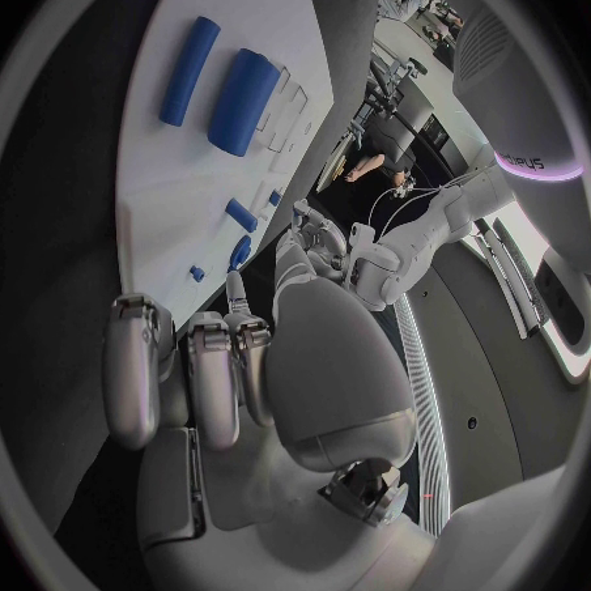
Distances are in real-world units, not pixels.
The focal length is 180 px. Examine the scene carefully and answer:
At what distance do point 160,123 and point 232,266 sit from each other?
27.3 cm

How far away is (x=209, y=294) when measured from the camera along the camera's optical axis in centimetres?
30.3

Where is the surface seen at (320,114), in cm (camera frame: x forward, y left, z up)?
(28.0, -5.5, 28.6)

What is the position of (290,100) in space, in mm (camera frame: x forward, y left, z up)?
(141, 2, 163)

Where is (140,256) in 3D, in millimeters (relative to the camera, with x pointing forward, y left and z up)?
(94, 109, 22)

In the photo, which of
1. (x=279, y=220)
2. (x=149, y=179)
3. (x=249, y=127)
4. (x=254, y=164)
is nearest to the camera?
(x=149, y=179)

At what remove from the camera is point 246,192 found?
22.4cm

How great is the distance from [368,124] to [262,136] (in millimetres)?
1853

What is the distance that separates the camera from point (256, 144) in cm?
17.2

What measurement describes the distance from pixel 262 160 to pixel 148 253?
0.566 ft

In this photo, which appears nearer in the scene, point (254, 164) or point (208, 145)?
point (208, 145)

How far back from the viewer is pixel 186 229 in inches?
5.24

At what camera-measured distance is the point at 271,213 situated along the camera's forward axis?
391 millimetres

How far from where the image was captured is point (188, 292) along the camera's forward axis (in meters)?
0.21

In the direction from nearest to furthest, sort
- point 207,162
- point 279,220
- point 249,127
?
point 249,127 < point 207,162 < point 279,220

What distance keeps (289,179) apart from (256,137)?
222mm

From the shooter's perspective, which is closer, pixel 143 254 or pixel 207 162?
pixel 143 254

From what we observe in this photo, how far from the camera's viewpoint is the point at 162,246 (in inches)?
4.48

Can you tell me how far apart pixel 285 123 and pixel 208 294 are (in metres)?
0.25

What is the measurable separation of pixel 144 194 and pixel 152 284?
0.07 metres

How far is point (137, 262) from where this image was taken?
94 millimetres

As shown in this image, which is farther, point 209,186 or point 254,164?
point 254,164

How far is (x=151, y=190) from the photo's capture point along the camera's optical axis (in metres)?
0.08
